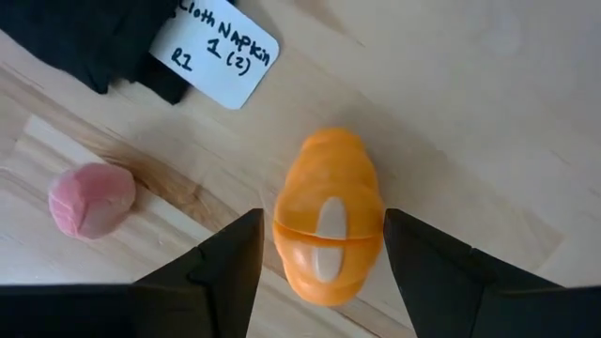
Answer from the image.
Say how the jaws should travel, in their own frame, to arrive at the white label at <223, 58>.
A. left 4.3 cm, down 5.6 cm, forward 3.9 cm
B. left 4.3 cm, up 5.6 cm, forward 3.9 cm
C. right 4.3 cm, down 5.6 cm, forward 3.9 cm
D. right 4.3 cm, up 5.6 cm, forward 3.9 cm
B.
